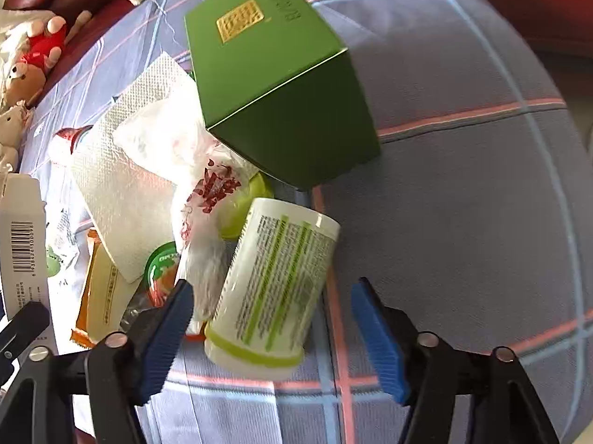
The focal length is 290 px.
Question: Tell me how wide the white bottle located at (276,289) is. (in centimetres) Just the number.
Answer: 4.7

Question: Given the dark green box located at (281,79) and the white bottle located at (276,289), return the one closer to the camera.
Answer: dark green box

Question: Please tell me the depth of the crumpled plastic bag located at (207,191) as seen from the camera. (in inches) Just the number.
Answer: 6.3

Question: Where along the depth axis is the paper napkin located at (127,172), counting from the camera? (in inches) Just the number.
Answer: 7.9

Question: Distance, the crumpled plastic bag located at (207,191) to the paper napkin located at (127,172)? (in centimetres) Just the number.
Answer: 8.7

